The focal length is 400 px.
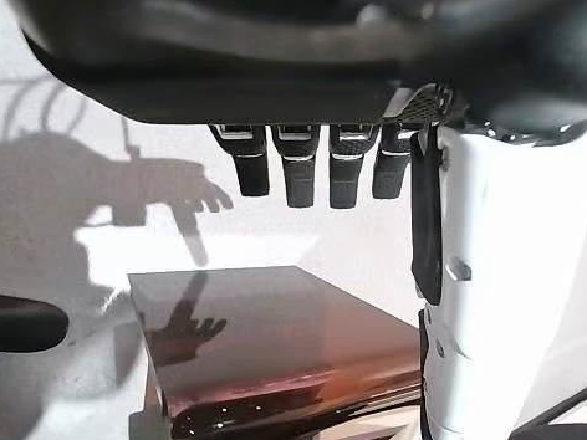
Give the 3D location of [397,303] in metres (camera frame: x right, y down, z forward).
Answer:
(0.206, 0.168, 0.778)

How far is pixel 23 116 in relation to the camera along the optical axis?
0.539m

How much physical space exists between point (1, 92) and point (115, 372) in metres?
0.383

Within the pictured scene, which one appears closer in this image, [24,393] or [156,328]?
[156,328]

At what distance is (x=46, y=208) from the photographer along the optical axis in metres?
0.543

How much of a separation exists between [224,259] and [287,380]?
37.5 centimetres

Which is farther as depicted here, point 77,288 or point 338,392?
point 77,288

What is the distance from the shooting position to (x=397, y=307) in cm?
77.8

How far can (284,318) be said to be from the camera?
1.336 ft

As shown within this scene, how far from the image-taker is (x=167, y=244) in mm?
604

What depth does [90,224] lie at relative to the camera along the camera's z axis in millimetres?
562

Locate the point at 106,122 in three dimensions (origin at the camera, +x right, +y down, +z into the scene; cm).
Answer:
(-25.6, -13.3, 57.9)

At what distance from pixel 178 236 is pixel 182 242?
0.011 metres

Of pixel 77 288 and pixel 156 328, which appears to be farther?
pixel 77 288

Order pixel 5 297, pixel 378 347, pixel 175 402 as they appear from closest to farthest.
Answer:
pixel 175 402 < pixel 378 347 < pixel 5 297

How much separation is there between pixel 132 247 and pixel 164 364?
12.30 inches

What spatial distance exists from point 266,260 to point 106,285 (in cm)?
23.4

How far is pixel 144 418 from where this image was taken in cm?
57.0

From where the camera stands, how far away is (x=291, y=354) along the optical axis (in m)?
0.325

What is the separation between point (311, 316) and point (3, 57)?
498mm

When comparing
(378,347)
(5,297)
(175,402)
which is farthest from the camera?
(5,297)

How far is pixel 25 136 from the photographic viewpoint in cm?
53.8

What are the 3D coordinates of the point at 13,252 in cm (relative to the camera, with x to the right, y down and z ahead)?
(-34.5, 4.2, 52.4)
